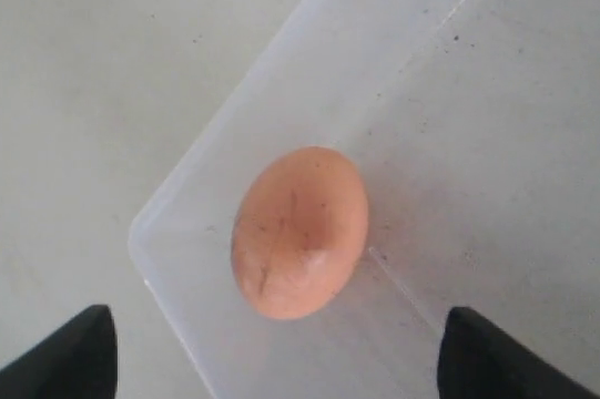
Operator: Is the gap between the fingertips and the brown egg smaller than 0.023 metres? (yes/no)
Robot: No.
